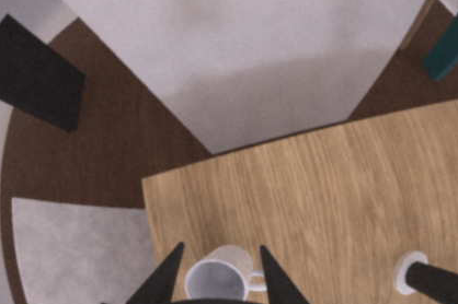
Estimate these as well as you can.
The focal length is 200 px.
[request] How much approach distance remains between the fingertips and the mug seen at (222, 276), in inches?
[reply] 6 inches.
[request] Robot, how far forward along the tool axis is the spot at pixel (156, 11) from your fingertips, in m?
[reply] 0.25 metres.
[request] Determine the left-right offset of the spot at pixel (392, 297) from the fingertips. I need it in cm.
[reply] Right by 34 centimetres.
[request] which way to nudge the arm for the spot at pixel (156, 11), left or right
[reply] Left.
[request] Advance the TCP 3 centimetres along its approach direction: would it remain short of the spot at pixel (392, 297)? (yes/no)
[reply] Yes.
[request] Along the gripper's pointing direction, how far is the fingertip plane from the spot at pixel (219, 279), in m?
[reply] 0.14 metres.
